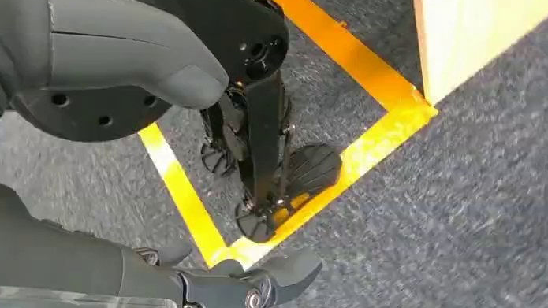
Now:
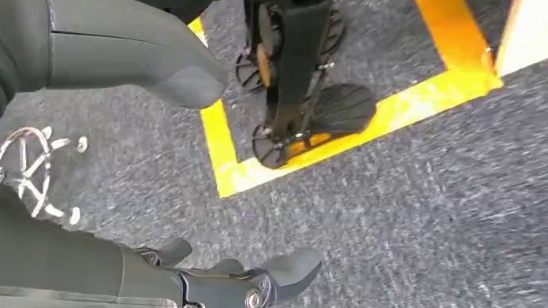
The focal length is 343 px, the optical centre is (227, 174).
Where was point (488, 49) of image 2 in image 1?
[414, 87]
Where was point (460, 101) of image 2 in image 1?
[409, 133]
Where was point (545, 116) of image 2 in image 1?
[484, 127]
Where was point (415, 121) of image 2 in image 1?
[380, 160]
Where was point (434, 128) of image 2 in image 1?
[397, 162]
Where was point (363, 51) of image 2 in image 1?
[312, 115]
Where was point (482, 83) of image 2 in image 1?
[421, 114]
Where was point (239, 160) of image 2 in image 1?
[228, 244]
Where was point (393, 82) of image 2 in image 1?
[347, 133]
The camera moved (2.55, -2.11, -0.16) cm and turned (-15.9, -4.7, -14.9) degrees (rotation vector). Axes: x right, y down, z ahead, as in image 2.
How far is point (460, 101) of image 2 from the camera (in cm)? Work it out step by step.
Match in image 1: (409, 133)
Lens distortion: small
Without the rotation = (409, 133) rotated by (15.9, 4.7, 14.9) degrees = (476, 86)
Parallax in x = 476 - 460 = 16 px
Pixels from centre = 476 - 227 = 249 px
Depth = (focal length * move right - pixels from centre * move ahead) / parallax = (343 * 2.55 - 249 * (-0.16)) / 16 = (874.65 - (-39.84)) / 16 = 914.49 / 16 = 57.2 cm
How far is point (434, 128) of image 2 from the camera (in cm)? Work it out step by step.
Match in image 1: (397, 162)
Lens distortion: small
Without the rotation = (397, 162) rotated by (15.9, 4.7, 14.9) degrees = (450, 114)
Parallax in x = 450 - 434 = 16 px
Pixels from centre = 450 - 227 = 223 px
Depth = (focal length * move right - pixels from centre * move ahead) / parallax = (343 * 2.55 - 223 * (-0.16)) / 16 = (874.65 - (-35.68)) / 16 = 910.33 / 16 = 56.9 cm
